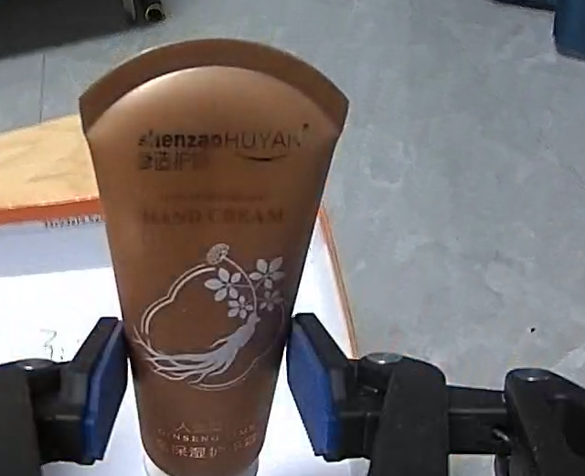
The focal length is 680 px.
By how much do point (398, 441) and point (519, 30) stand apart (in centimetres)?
133.9

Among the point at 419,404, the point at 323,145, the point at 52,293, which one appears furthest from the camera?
the point at 52,293

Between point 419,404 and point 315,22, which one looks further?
point 315,22

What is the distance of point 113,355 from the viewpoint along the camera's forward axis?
122mm

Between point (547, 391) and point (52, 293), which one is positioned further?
point (52, 293)

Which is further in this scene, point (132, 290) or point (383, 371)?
point (132, 290)

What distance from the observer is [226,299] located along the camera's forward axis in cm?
12.8

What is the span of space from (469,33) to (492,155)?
0.380 metres

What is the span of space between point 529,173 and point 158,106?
3.093 ft

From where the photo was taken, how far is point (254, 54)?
4.34 inches

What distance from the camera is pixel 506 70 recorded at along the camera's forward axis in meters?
1.163

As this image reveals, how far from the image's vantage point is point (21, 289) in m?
0.335

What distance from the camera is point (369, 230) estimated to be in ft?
2.979

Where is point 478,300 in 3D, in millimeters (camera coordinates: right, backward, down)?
(230, -814, 79)

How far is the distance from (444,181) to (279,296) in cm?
86.9

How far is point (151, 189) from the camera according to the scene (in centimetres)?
11.6

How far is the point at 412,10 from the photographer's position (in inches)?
52.62

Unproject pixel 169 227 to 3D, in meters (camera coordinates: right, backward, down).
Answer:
(-0.022, -0.120, -0.002)

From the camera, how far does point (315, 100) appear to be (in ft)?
0.379

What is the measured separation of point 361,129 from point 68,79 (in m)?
0.570

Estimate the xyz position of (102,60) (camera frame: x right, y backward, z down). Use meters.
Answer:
(-0.366, -1.250, -0.342)

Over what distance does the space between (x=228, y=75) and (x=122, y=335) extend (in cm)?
5.8

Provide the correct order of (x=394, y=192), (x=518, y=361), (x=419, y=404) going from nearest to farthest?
(x=419, y=404) < (x=518, y=361) < (x=394, y=192)
